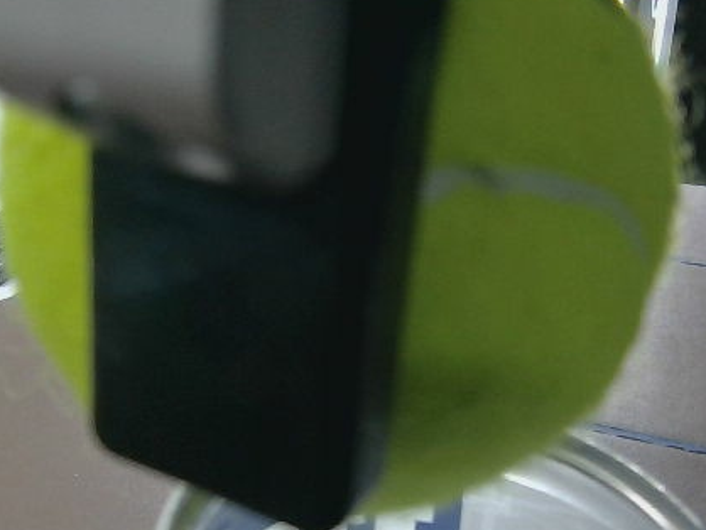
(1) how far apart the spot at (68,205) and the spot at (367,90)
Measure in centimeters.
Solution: 3.4
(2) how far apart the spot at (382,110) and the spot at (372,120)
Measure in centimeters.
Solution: 0.1
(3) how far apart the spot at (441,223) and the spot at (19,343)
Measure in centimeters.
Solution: 63.7
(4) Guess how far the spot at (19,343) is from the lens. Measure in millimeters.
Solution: 641
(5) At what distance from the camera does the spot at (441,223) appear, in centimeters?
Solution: 7.4
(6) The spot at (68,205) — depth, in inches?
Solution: 3.0
